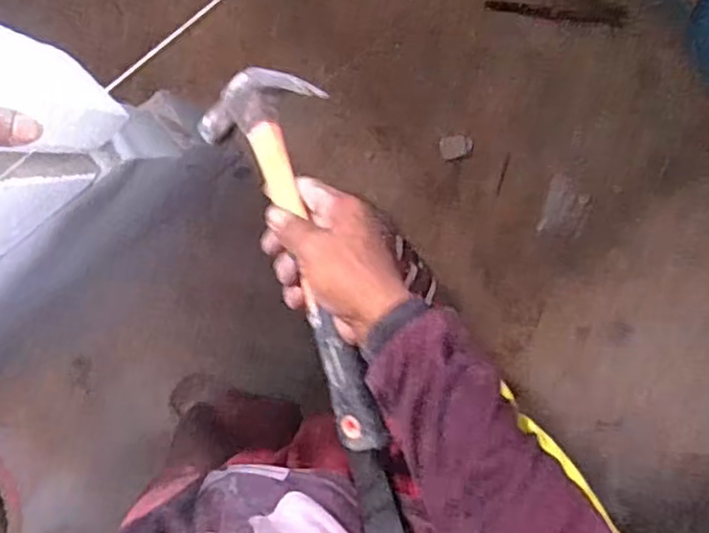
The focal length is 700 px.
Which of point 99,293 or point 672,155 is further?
point 99,293

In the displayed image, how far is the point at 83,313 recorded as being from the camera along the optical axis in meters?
1.30

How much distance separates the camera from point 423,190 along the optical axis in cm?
122.6

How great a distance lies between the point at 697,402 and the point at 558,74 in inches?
25.04

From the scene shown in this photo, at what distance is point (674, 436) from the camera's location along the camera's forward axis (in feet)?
4.22

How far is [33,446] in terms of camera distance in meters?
1.31

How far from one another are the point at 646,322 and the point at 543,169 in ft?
1.08

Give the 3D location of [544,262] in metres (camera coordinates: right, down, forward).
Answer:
(0.338, -0.008, 1.242)

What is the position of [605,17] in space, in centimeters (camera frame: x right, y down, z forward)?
(39.0, -38.7, 108.9)

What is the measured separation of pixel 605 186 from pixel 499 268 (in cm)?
22.7

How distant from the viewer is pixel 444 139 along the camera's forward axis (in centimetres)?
119.2

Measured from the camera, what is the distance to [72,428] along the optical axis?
132.3 centimetres

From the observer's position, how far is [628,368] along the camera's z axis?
1.26m

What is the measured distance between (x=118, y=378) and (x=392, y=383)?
1028mm

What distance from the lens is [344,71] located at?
47.16 inches

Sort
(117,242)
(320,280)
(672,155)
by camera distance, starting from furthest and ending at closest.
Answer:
(117,242), (672,155), (320,280)

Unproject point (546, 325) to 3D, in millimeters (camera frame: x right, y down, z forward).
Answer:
(351, 108, 1276)

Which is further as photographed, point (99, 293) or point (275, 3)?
point (99, 293)

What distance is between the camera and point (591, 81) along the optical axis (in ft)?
3.69

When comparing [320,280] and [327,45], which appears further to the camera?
[327,45]

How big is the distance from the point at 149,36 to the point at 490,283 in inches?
28.99

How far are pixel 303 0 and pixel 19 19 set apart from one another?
517mm

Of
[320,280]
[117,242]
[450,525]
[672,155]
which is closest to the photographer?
[450,525]
